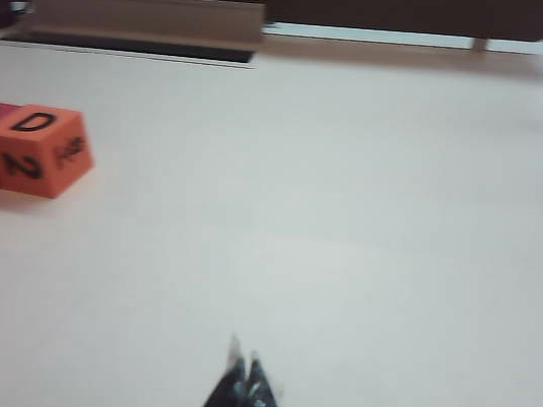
[request] How far does the camera sit from the orange-red cube at 40,149? Report lengths in inches. Leave out the unit.
[reply] 13.4
[request] Which one's further back, the surface at 468,316 or the surface at 60,117?
[reply] surface at 60,117
[request] From the camera, how far is the surface at 384,293? Report lengths in inches. Leave out the unit.
[reply] 11.3
[request] how far is it the orange-red cube at 40,149 to the surface at 60,117
Report lengths in inches. Leave out the unit.
[reply] 1.5
[request] How much distance separates the camera from the surface at 425,348? Report lengths in inches. Leave out the unit.
[reply] 10.1
[request] camera to the surface at 393,372 distance pls
Report lengths in inches. Leave out the unit.
[reply] 9.6
[request] How far does the surface at 270,1 lie from the point of view of this shot? Report lengths in inches. Leave out the unit.
[reply] 26.8
[request] Estimate how far from the lens the surface at 120,372 is. Report lengths in inches. Leave out the unit.
[reply] 9.6
